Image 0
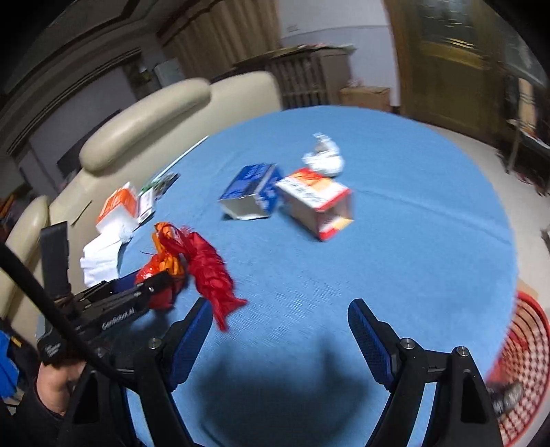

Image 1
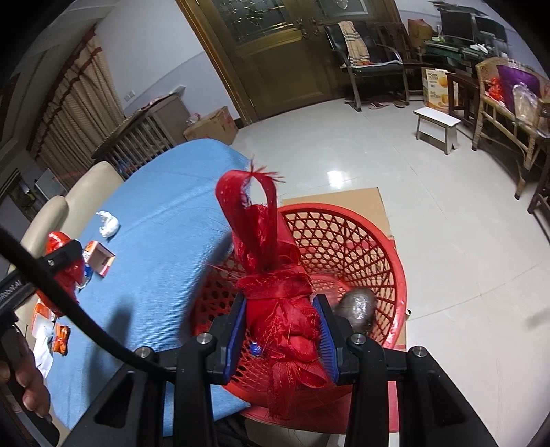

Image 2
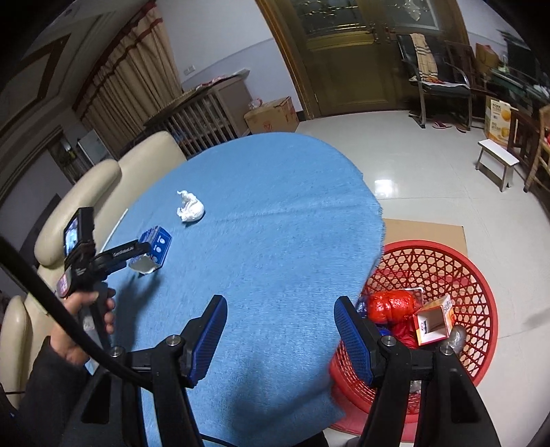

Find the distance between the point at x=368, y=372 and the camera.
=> 2.5 inches
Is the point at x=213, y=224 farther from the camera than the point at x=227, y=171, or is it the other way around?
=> The point at x=227, y=171
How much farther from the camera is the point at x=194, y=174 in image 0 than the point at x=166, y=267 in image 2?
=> 4.6 inches
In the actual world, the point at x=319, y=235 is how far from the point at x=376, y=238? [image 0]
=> 2.6 inches
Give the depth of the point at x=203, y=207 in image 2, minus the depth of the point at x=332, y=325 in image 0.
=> 8.9 inches
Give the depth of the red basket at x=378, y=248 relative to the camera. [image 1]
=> 8.3 inches
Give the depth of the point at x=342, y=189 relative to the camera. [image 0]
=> 8.6 inches
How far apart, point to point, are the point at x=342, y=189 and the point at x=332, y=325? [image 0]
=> 5.5 inches
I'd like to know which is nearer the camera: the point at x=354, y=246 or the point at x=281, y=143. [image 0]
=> The point at x=354, y=246
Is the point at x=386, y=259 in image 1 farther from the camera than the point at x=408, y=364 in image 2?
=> Yes
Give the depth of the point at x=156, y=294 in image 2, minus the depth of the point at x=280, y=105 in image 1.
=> -71.5 inches
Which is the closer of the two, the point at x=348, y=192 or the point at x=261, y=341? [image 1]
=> The point at x=261, y=341
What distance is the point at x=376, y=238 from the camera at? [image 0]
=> 8.7 inches
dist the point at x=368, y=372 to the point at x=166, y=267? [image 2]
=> 14.5 inches
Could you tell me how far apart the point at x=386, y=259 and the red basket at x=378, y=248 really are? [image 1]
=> 0.7 inches
